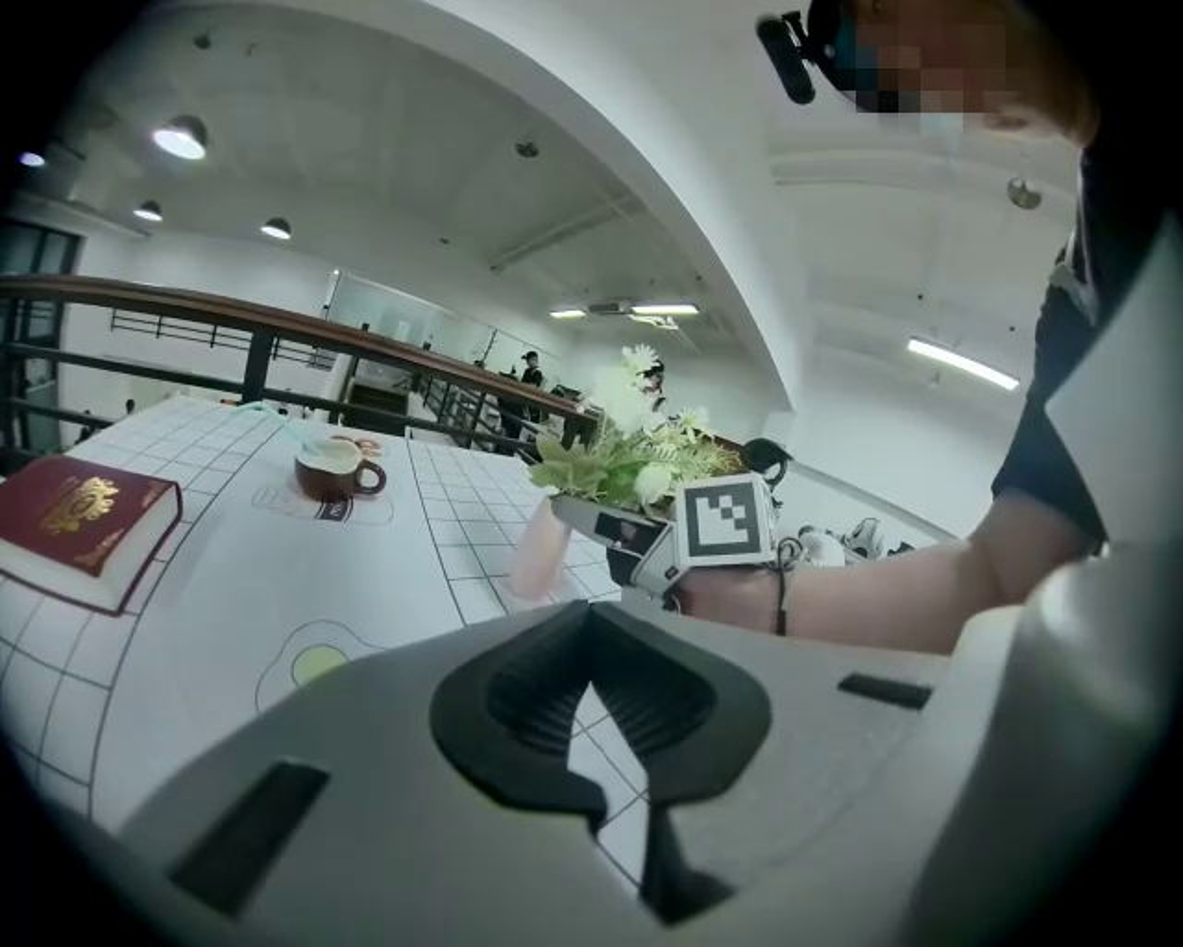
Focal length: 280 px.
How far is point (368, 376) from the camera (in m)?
3.570
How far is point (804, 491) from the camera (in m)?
3.315
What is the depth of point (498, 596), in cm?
30.1
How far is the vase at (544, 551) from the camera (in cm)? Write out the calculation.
True size ~ 5.6 cm
Edges: (518, 545), (565, 556)
Size in pixels = sqrt((565 - 518)**2 + (556 - 545)**2) = 48 px
Depth = focal length * true size / size in pixels = 280 * 5.6 / 48 = 32.7 cm
